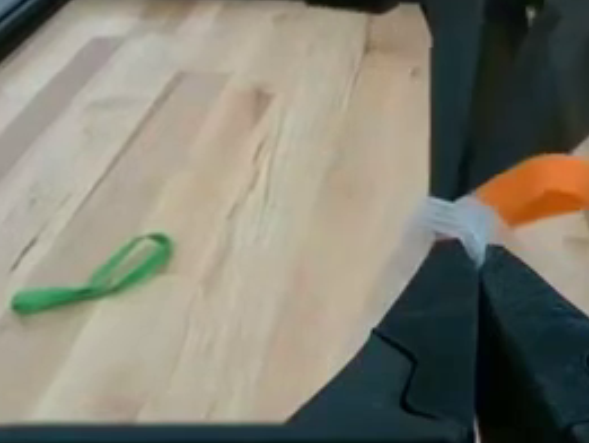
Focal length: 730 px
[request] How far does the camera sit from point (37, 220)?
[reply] 0.429 metres
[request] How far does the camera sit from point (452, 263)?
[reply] 0.094 metres
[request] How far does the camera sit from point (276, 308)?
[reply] 0.358 metres
